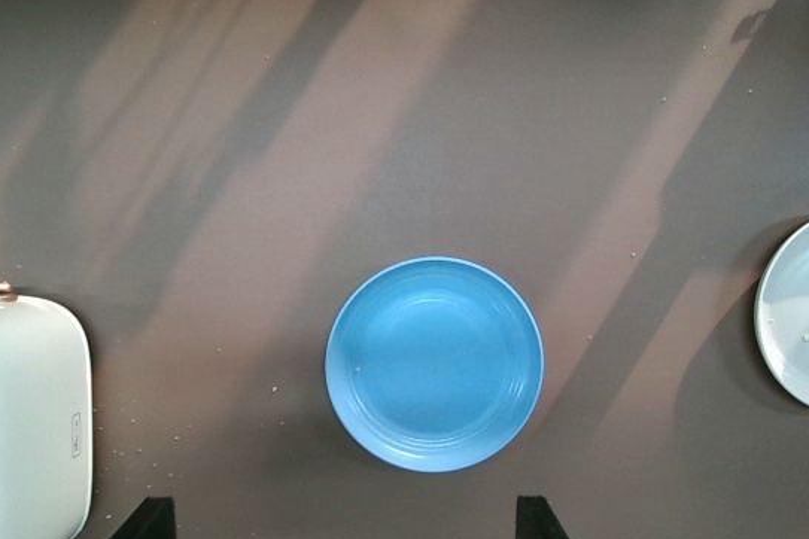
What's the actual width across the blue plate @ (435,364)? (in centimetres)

Something like 19.9 centimetres.

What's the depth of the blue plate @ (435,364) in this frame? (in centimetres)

Roughly 54.5 centimetres from the viewpoint.

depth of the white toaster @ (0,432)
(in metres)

The camera is 0.394 metres from the white toaster @ (0,432).

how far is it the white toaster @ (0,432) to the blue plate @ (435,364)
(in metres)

Roughly 0.348 metres in a straight line.

